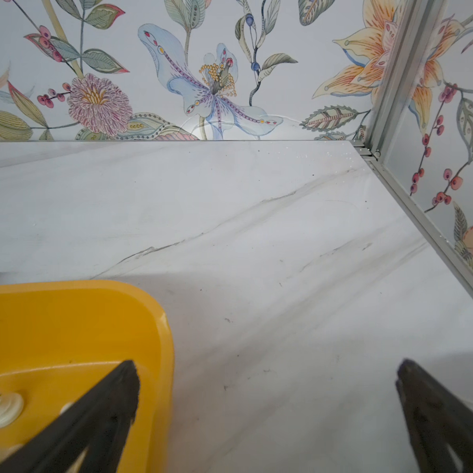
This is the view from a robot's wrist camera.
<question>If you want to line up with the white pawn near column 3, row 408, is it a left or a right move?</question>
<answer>left</answer>
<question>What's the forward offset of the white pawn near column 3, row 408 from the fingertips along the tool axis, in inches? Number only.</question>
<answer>1.1</answer>
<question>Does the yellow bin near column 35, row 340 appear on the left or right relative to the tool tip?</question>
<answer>left</answer>
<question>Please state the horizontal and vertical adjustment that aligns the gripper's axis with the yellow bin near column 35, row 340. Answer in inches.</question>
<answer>left by 5.3 and down by 1.6</answer>
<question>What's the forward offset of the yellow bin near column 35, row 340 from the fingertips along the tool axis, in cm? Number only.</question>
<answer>5.1</answer>
